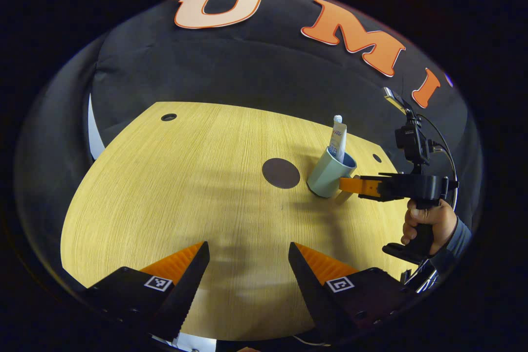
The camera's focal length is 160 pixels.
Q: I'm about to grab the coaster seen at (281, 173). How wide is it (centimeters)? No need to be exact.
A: I'd say 9 cm.
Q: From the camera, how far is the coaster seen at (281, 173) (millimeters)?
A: That's 327 mm.
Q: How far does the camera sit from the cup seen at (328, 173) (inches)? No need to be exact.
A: Somewhere near 10 in.
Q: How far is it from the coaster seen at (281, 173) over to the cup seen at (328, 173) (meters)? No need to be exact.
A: It comes to 0.10 m.
